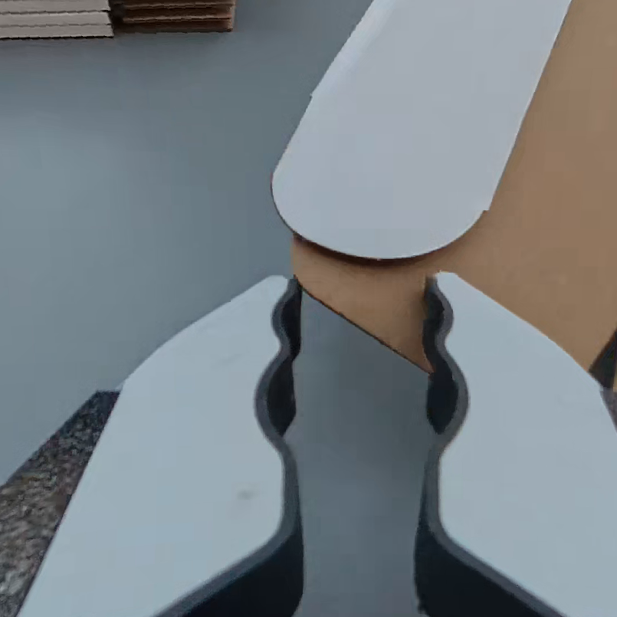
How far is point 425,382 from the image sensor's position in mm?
187

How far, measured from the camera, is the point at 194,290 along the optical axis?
209 mm

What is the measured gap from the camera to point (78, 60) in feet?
0.899

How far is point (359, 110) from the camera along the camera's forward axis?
141 mm

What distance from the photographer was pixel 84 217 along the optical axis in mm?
228

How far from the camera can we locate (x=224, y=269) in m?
0.213

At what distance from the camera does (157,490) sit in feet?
0.255

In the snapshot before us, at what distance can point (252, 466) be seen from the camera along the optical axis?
0.080m

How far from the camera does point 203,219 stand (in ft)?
0.739
